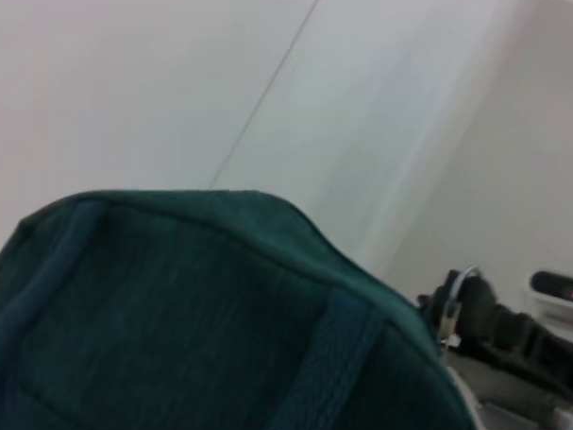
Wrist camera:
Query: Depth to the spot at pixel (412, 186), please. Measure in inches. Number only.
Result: 56.1
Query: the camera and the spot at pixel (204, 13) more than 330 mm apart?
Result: yes
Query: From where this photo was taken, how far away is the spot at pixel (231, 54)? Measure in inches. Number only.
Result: 24.2
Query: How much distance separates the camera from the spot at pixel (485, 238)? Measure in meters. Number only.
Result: 1.555
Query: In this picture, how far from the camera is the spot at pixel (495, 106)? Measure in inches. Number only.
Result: 63.6
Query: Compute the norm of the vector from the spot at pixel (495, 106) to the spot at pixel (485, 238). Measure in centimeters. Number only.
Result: 37.3
